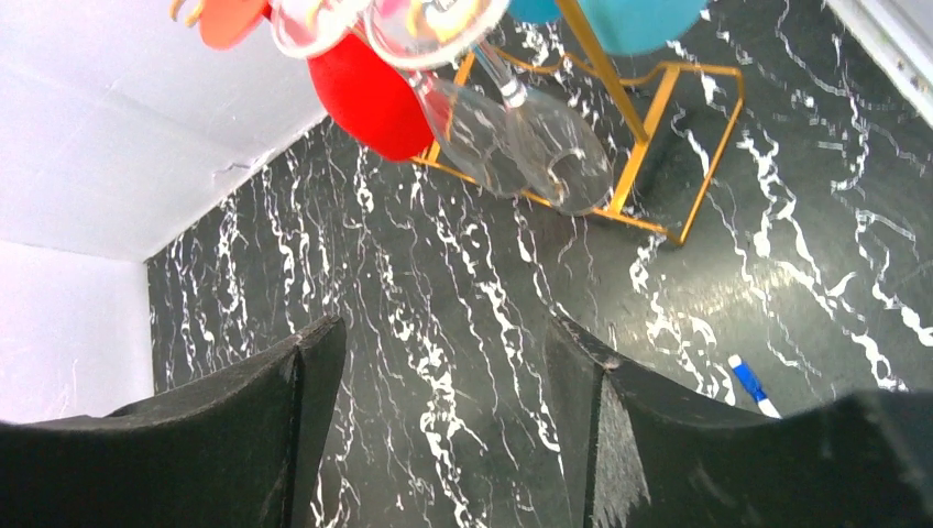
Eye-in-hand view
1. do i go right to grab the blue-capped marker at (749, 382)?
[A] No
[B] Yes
B
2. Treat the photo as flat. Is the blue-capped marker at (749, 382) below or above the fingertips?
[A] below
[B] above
A
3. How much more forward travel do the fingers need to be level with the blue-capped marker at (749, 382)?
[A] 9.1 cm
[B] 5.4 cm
A
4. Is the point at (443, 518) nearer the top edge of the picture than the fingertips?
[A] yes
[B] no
B
